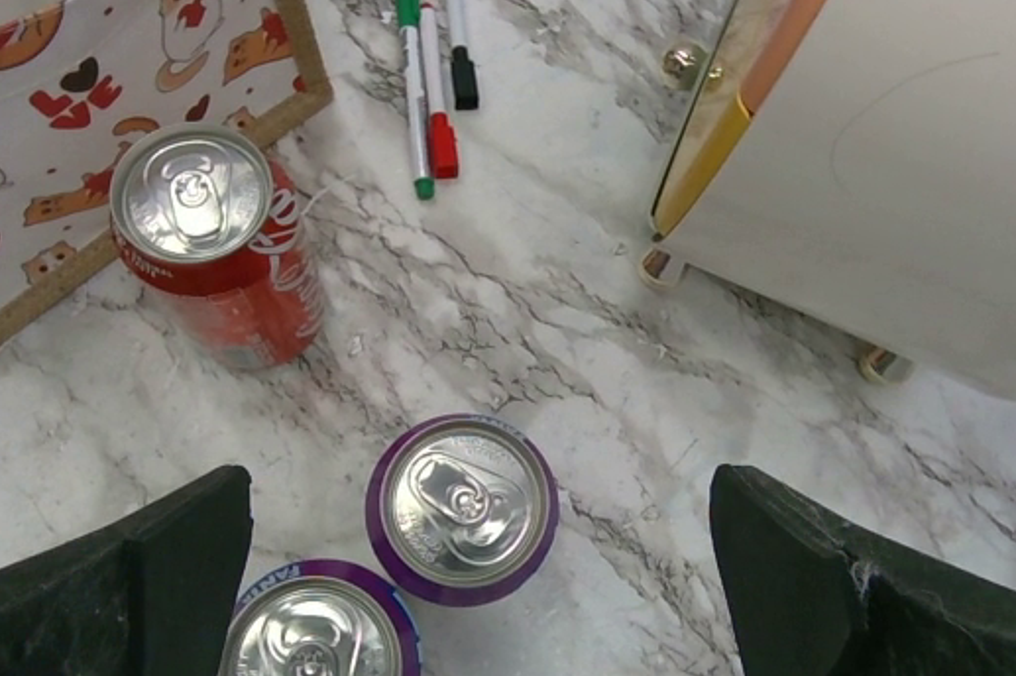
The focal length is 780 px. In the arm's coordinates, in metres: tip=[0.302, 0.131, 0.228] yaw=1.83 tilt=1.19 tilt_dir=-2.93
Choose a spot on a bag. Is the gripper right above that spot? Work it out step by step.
Bag: at (8, 130)
Spot straight below the gripper: (453, 537)
Gap right in the picture ≈ -0.159 m
Gap up in the picture ≈ 0.139 m
Picture right, in the arm's axes = (cos(yaw), sin(yaw)) = (cos(1.83), sin(1.83)) = (-0.256, 0.967)
Picture up, in the arm's axes = (-sin(yaw), cos(yaw)) = (-0.967, -0.256)
Move = gap right * picture right + gap up * picture up = -0.159 * (-0.256, 0.967) + 0.139 * (-0.967, -0.256) = (-0.094, -0.189) m
Target = tip + move = (0.302, 0.131) + (-0.094, -0.189) = (0.208, -0.058) m
Distance to move = sqrt((-0.094)^2 + (-0.189)^2) = 0.211 m
Lined up (within 0.02 m)? 0.211 >= 0.02, so no
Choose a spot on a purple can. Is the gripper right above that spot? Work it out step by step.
Purple can: at (462, 509)
Spot straight below the gripper: (453, 537)
Gap right in the picture ≈ 0.002 m
Gap up in the picture ≈ 0.009 m
Picture right, in the arm's axes = (cos(yaw), sin(yaw)) = (cos(1.83), sin(1.83)) = (-0.256, 0.967)
Picture up, in the arm's axes = (-sin(yaw), cos(yaw)) = (-0.967, -0.256)
Move = gap right * picture right + gap up * picture up = 0.002 * (-0.256, 0.967) + 0.009 * (-0.967, -0.256) = (-0.009, 0.000) m
Target = tip + move = (0.302, 0.131) + (-0.009, 0.000) = (0.293, 0.131) m
Distance to move = sqrt((-0.009)^2 + 0.000^2) = 0.009 m
Lined up (within 0.02 m)? 0.009 < 0.02, so yes
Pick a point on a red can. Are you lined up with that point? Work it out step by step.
Red can: at (205, 213)
Spot straight below the gripper: (453, 537)
Gap right in the picture ≈ -0.087 m
Gap up in the picture ≈ 0.108 m
Picture right, in the arm's axes = (cos(yaw), sin(yaw)) = (cos(1.83), sin(1.83)) = (-0.256, 0.967)
Picture up, in the arm's axes = (-sin(yaw), cos(yaw)) = (-0.967, -0.256)
Move = gap right * picture right + gap up * picture up = -0.087 * (-0.256, 0.967) + 0.108 * (-0.967, -0.256) = (-0.082, -0.112) m
Target = tip + move = (0.302, 0.131) + (-0.082, -0.112) = (0.220, 0.019) m
Distance to move = sqrt((-0.082)^2 + (-0.112)^2) = 0.139 m
Lined up (within 0.02 m)? 0.139 >= 0.02, so no
